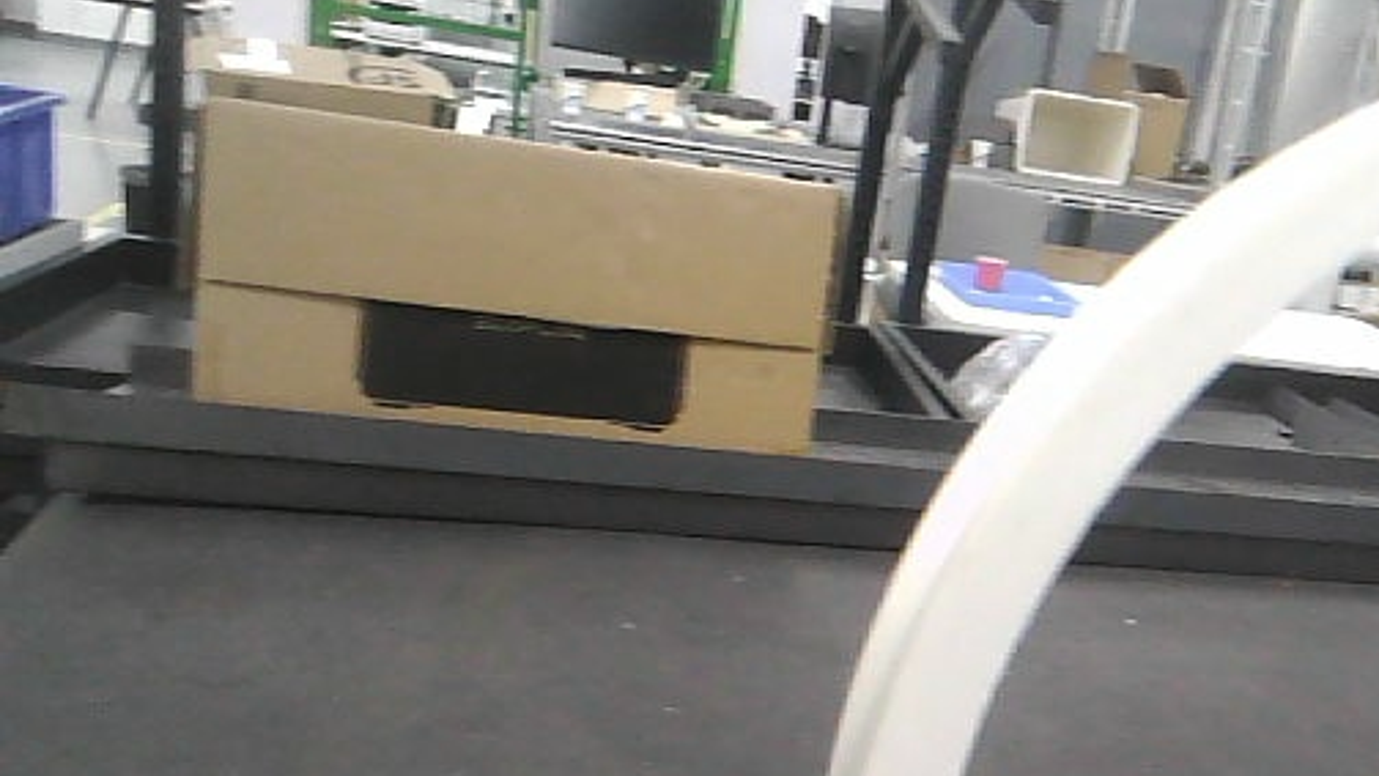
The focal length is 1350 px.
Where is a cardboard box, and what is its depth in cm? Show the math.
Position in the image: (448, 278)
Edges: (204, 248), (826, 326)
Apparent size = √((826 − 204)² + (326 − 248)²) = 627 px
Actual size ≈ 43.7 cm
Distance = focal length × actual size / apparent size = 1350 × 43.7 / 627 = 94.1 cm
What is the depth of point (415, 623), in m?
0.885
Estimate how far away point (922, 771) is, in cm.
10.2
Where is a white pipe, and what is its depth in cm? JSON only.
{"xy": [1147, 344], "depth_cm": 10.2}
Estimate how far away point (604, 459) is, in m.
1.015
